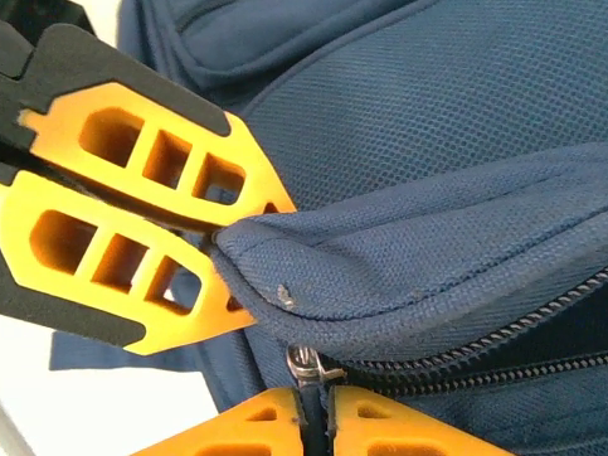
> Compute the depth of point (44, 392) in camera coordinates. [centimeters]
31.0 centimeters.
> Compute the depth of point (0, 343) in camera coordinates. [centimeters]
33.5 centimeters.
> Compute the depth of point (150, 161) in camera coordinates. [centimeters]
10.5 centimeters.
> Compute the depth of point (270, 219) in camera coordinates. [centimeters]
10.7 centimeters.
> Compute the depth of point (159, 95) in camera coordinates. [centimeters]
10.4 centimeters.
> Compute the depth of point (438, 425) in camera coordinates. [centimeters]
7.4 centimeters.
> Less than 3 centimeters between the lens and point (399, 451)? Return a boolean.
False
